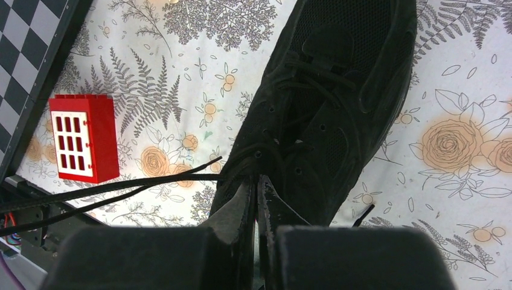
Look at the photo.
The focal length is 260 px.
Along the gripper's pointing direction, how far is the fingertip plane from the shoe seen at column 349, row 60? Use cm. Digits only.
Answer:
5.6
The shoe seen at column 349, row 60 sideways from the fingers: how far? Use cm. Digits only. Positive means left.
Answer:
-5.4
